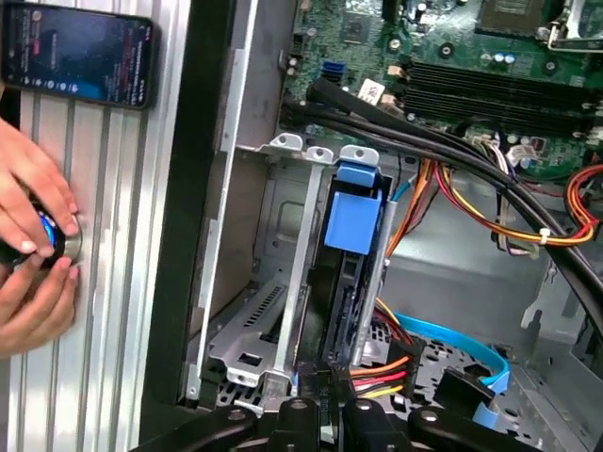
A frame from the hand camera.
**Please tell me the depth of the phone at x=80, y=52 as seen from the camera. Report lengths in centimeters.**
approximately 34.1 cm

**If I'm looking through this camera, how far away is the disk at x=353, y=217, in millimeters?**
approximately 172 mm

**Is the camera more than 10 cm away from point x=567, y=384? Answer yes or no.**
yes

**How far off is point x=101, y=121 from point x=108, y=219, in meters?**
approximately 0.097 m

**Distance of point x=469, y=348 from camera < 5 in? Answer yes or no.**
no

